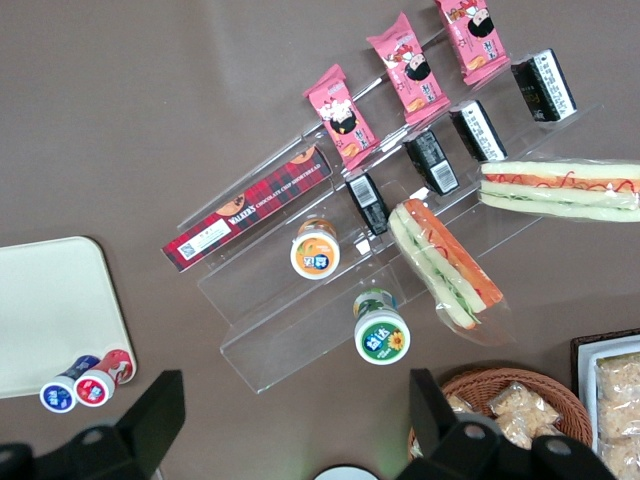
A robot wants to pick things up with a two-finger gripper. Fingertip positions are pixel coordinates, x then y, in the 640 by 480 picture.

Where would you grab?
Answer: [[236, 188], [263, 227]]

